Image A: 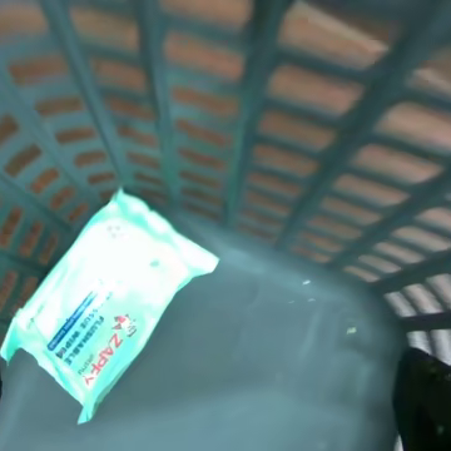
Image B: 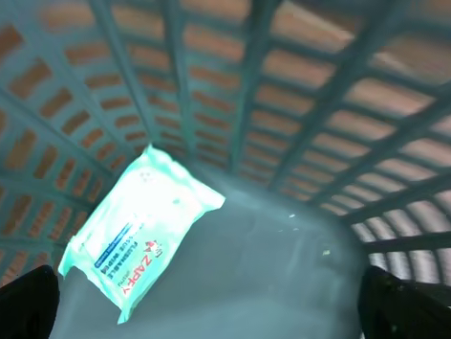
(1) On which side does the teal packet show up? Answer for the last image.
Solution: Left
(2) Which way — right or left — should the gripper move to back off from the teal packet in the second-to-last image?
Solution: Right
